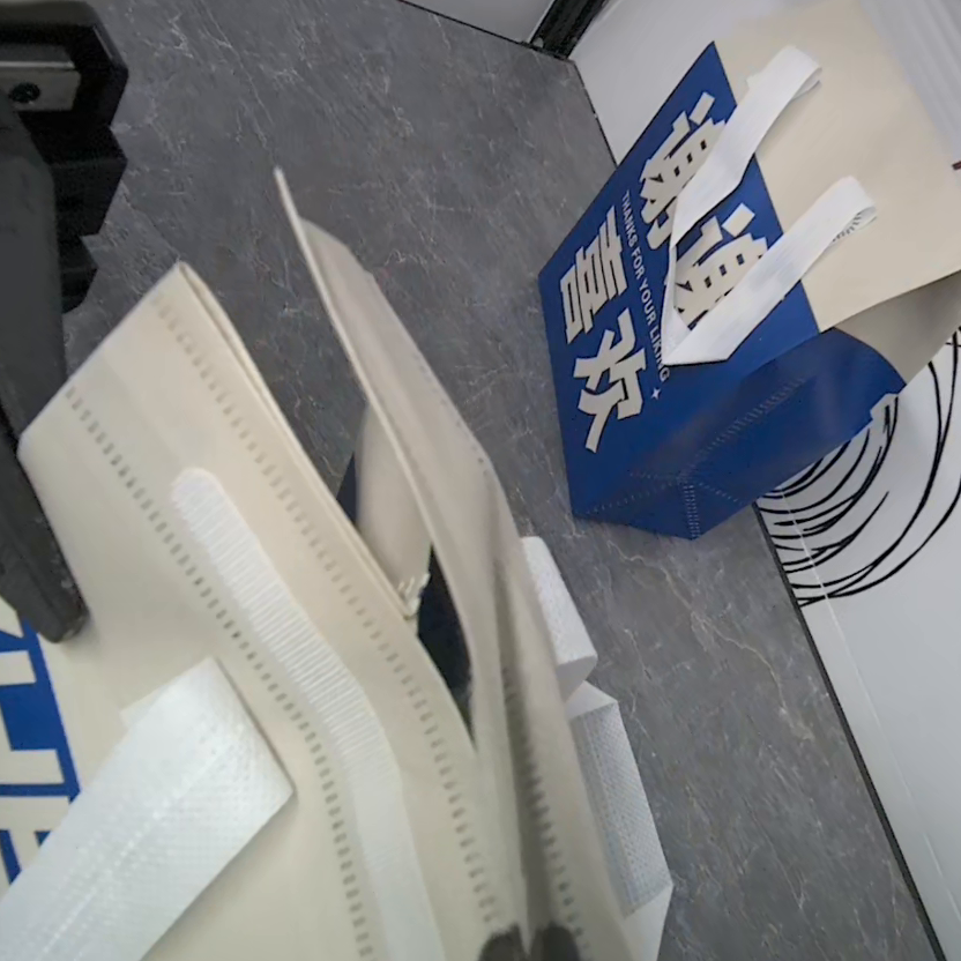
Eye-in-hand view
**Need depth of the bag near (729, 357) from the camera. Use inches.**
I'd say 16.0 inches.

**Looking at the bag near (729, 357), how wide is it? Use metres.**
Around 0.252 metres, I'd say.

